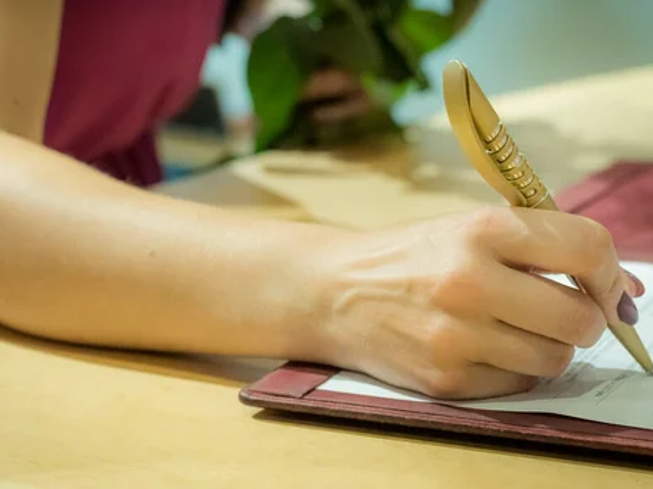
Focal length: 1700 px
[request] To pick up the gold pen at pixel (507,167), how wide is it across?
[reply] 1.5 cm
[request] What distance is the gold pen at pixel (507,167) from the camera at?
[reply] 64.0 cm
